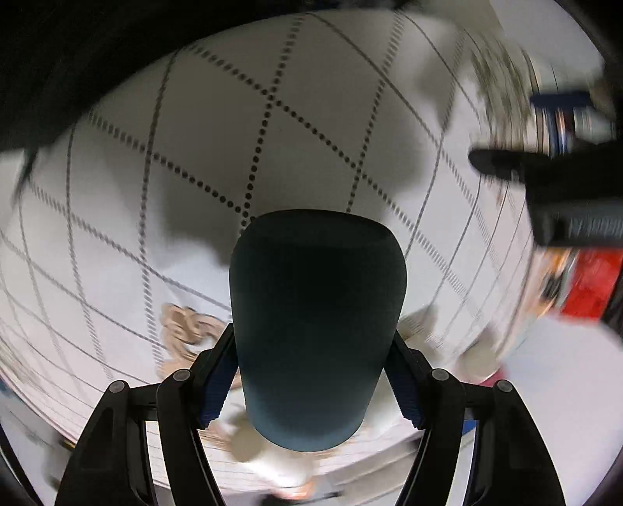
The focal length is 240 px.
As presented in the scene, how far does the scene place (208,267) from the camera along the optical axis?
0.13 meters

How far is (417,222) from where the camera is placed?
0.528 feet

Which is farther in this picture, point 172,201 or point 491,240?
point 491,240

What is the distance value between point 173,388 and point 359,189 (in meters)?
0.14

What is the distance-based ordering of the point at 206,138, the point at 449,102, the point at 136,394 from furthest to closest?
1. the point at 449,102
2. the point at 206,138
3. the point at 136,394

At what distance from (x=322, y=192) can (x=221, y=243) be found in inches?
2.53

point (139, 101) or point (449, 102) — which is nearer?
point (139, 101)

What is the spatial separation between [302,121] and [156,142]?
78 millimetres

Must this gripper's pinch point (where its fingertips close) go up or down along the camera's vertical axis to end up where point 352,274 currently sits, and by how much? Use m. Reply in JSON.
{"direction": "up", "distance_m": 0.033}

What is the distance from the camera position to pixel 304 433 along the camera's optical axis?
92mm

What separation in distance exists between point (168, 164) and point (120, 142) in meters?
0.03

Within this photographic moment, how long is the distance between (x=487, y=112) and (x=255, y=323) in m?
0.24

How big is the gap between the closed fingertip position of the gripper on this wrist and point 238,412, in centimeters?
13.6

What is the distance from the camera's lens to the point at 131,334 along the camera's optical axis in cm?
13.4

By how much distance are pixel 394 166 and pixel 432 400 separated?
0.430 feet

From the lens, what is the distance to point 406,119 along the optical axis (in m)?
0.12

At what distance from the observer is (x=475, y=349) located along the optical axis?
281 mm

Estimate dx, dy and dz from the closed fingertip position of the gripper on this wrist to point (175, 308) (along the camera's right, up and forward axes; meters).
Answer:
(-0.087, 0.008, 0.007)

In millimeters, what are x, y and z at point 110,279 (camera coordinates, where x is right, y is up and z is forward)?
(-126, -10, 114)

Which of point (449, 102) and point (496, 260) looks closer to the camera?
point (449, 102)

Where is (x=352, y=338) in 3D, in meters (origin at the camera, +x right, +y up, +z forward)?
(0.015, -0.025, 0.077)

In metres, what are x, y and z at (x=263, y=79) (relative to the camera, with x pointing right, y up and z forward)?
(-0.024, 0.095, 0.095)

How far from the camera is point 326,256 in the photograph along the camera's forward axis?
71 mm

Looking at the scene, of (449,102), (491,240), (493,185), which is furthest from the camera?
(491,240)

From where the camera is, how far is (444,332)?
24.2 centimetres

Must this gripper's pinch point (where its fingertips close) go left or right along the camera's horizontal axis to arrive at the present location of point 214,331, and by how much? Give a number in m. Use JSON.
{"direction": "left", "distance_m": 0.067}

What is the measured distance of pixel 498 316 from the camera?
0.954 feet
